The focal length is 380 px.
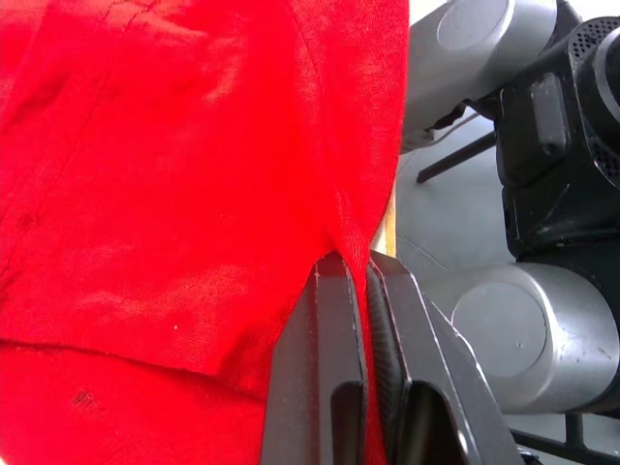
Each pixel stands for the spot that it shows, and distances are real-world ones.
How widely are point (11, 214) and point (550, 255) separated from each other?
273 mm

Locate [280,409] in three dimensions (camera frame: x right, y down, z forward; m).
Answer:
(-0.005, 0.027, 0.058)

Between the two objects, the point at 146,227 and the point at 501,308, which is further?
the point at 501,308

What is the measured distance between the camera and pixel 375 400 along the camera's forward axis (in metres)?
0.068

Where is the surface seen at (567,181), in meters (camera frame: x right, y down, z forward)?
(0.153, -0.030, 0.224)

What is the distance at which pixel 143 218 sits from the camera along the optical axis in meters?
0.107

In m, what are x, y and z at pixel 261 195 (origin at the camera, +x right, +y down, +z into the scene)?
(-0.014, -0.010, 0.108)

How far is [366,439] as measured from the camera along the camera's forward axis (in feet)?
0.204

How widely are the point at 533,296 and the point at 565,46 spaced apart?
0.152m

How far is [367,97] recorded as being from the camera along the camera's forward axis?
103 mm

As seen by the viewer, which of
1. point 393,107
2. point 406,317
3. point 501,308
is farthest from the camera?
point 501,308

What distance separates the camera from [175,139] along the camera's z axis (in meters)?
0.116

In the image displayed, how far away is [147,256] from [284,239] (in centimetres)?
3.7

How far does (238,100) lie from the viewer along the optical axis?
121 millimetres

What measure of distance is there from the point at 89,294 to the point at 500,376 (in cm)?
22.0

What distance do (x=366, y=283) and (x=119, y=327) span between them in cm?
6.1

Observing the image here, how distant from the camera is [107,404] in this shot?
0.088 metres

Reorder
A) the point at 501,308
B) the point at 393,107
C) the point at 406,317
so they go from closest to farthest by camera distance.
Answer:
the point at 406,317 → the point at 393,107 → the point at 501,308

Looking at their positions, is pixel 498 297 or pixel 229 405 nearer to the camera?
pixel 229 405

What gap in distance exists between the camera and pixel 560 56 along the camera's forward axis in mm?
229

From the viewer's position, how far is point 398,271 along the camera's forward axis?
77mm

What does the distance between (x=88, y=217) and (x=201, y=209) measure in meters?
0.031

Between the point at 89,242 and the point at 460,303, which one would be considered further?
the point at 460,303
